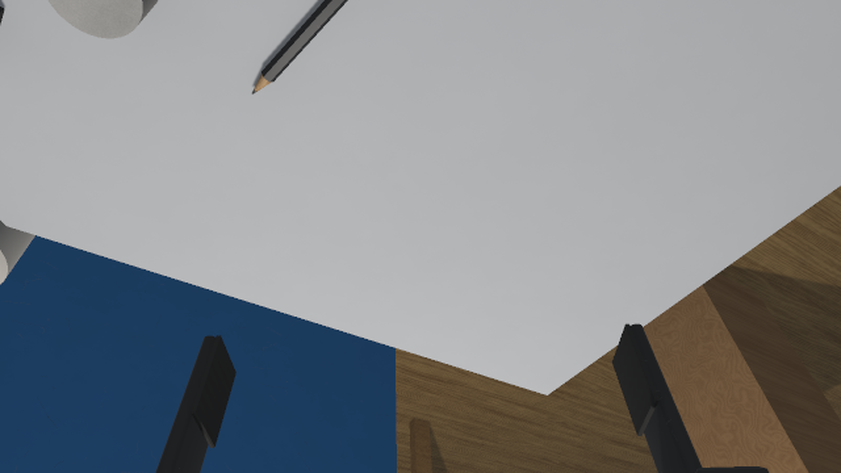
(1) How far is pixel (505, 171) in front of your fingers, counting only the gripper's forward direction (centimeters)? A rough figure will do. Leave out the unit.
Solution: 23
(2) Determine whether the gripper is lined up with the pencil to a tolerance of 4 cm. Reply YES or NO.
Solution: NO
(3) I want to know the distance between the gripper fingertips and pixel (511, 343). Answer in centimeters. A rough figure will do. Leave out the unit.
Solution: 40
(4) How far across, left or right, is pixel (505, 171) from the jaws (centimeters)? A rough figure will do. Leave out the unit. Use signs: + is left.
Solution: -6
